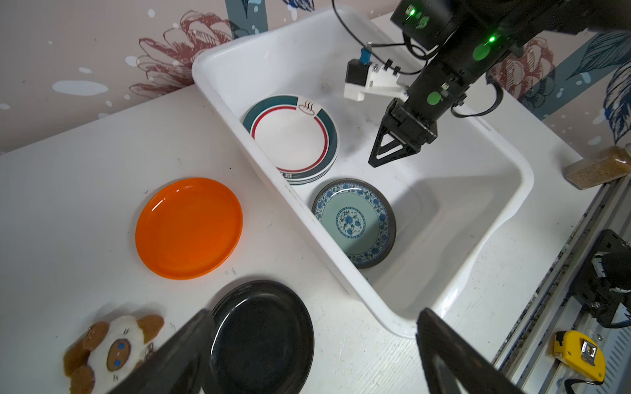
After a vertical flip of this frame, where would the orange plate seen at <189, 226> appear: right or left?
Left
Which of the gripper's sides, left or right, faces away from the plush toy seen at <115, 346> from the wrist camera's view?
Right
